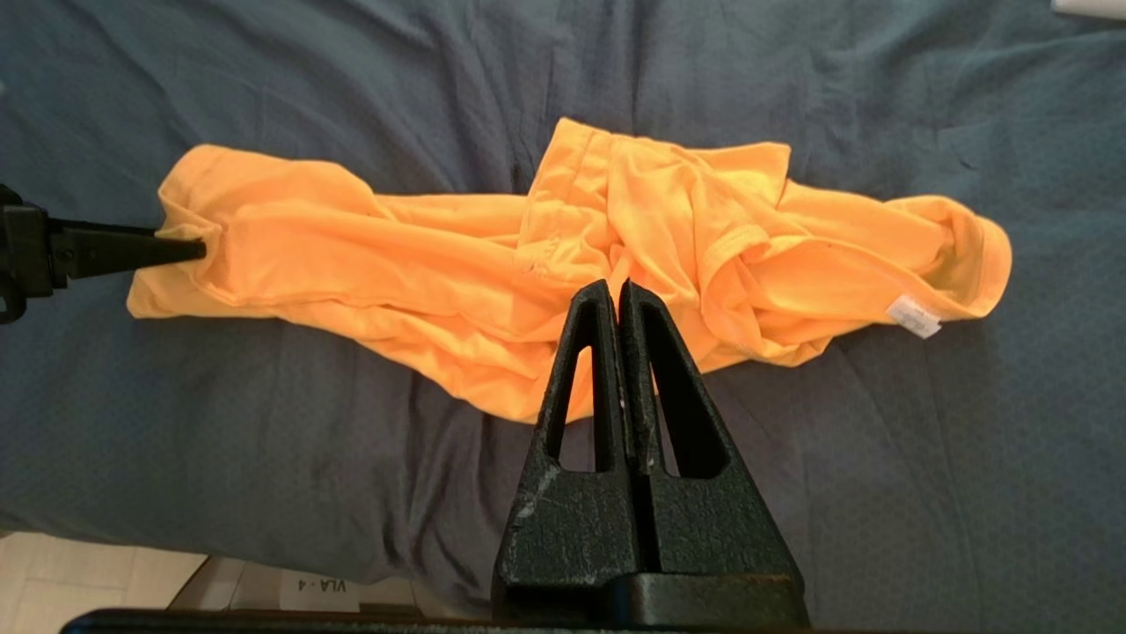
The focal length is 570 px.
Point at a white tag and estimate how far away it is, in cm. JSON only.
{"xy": [912, 318], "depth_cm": 33.1}
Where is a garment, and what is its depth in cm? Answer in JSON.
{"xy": [435, 276], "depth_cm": 38.4}
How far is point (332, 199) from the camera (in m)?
0.417
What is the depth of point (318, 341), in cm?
41.4
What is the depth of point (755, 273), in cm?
34.1
